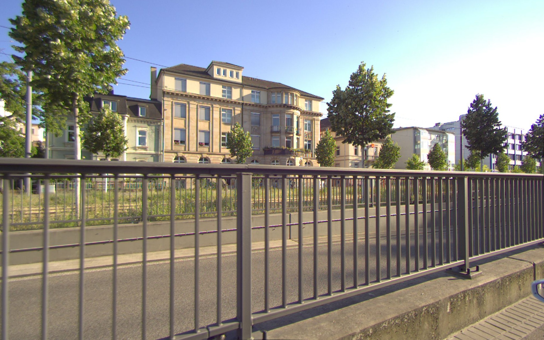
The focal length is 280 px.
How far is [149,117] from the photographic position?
125 feet

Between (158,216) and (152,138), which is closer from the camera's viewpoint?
(158,216)

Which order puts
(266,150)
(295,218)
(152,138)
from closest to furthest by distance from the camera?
(295,218) < (152,138) < (266,150)

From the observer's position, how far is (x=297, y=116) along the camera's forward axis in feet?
164

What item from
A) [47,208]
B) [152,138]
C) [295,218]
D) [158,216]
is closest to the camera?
[158,216]

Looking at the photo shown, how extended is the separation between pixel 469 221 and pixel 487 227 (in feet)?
1.38

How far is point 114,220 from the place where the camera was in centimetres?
707

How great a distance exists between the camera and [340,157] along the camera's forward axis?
5834 centimetres

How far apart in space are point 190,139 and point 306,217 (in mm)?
36143

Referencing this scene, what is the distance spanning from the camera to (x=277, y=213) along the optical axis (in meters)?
7.70

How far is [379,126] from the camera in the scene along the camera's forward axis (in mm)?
11439

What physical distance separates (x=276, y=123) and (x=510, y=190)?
4443cm

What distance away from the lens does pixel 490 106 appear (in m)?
16.7

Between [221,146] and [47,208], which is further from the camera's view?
[221,146]

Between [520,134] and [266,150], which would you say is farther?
[266,150]

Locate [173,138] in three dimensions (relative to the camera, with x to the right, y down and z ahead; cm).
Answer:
(-1553, -496, 4302)

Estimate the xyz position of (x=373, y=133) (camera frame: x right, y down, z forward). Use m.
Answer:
(4.08, -1.52, 11.44)

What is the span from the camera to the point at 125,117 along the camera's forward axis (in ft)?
122

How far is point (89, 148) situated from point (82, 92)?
13967mm

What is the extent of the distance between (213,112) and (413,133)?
1943 inches

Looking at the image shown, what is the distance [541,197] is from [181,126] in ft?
135

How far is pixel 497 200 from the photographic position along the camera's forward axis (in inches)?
131

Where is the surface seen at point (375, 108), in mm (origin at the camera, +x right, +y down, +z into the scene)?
(3979, -2394, 10893)
